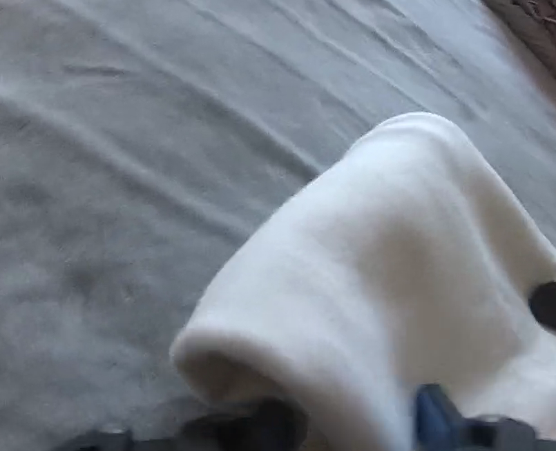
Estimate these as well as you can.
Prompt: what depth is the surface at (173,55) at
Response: 217 mm

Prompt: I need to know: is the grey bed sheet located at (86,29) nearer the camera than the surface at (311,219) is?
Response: No

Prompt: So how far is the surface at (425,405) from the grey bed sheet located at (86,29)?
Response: 188 mm

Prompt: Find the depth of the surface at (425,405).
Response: 119 mm

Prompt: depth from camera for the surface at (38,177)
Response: 149 mm

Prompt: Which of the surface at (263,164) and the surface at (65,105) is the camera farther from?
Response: The surface at (263,164)

